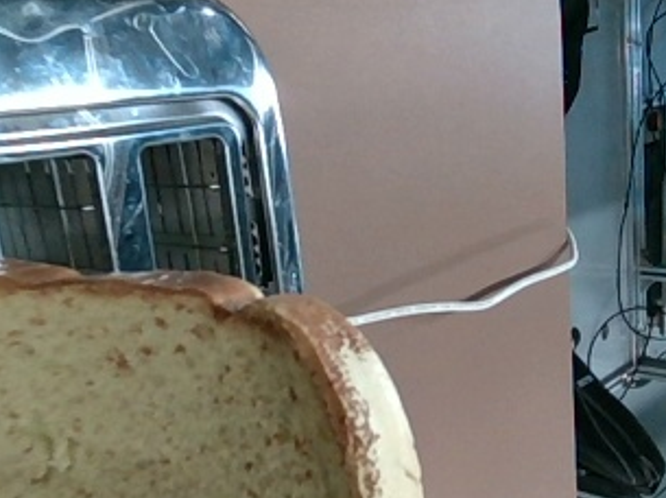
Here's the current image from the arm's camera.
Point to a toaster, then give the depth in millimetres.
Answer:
(46, 64), 274 mm
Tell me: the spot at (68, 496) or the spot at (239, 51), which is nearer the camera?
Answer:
the spot at (68, 496)
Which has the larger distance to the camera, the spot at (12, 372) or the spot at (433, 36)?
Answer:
the spot at (433, 36)
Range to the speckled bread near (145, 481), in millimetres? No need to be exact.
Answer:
191 mm
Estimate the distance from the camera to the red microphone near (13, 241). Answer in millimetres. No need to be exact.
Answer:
No red microphone in view, so I can't say.
